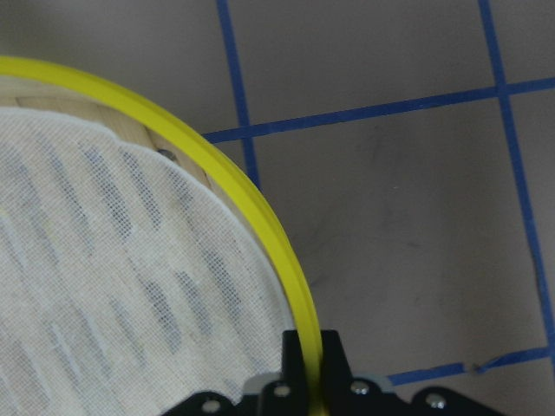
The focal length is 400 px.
[request] How far is pixel (414,148) from where the picture was taken? Roughly is fine. Write numbers in words.
[reply] Thirty-six centimetres.
[request] Estimate the true distance between pixel (81,43) and pixel (486,373). Roughly is fine. Write numbers in words.
[reply] Forty-six centimetres.
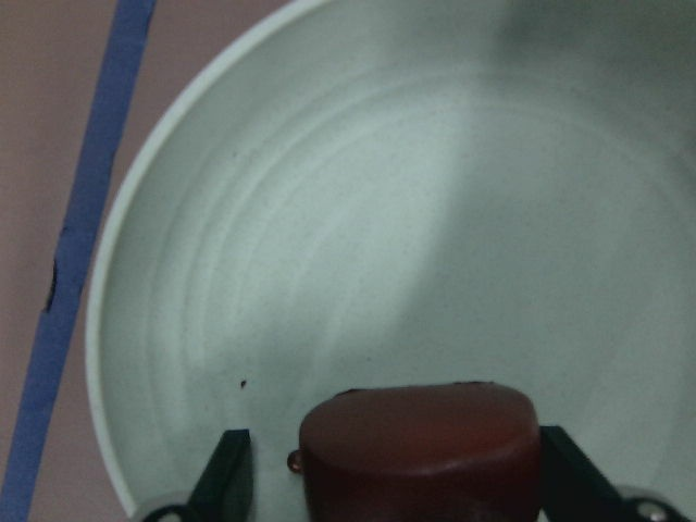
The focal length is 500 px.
[request] How far is pixel (288,75) from where the picture was taken? Roughly is fine. Write numbers in words.
[reply] Twelve centimetres.
[request] Estimate the true distance between pixel (314,273) and pixel (394,150). Roughly is fine. Write numbers in words.
[reply] Four centimetres.
